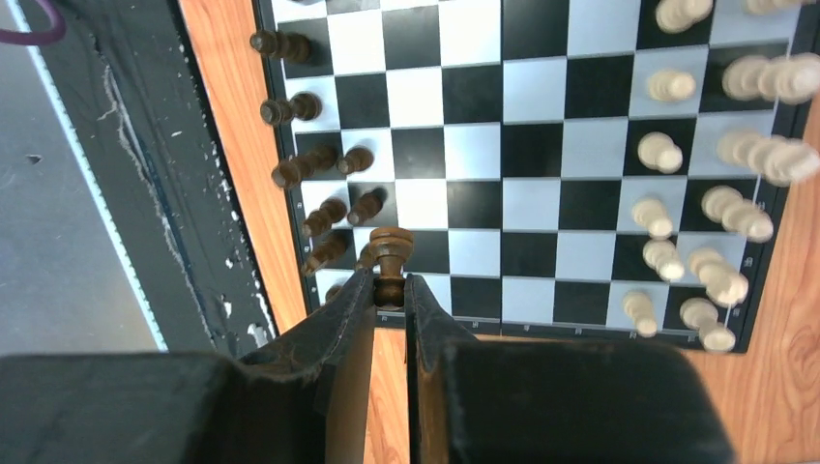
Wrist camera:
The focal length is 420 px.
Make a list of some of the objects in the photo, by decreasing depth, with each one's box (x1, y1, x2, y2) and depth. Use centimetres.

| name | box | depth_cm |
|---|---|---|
| cream chess piece | [622, 291, 658, 337] | 24.0 |
| black and white chessboard | [257, 0, 818, 352] | 23.0 |
| cream chess piece | [680, 298, 736, 353] | 22.9 |
| cream chess piece | [642, 240, 686, 281] | 22.1 |
| cream chess piece | [631, 198, 673, 239] | 21.3 |
| cream chess piece | [701, 186, 774, 243] | 20.3 |
| cream chess piece | [688, 247, 748, 307] | 19.9 |
| cream chess piece | [637, 132, 683, 174] | 19.8 |
| cream chess piece | [648, 69, 696, 102] | 18.3 |
| cream chess piece | [717, 130, 820, 187] | 16.2 |
| cream chess piece | [722, 53, 820, 104] | 15.5 |

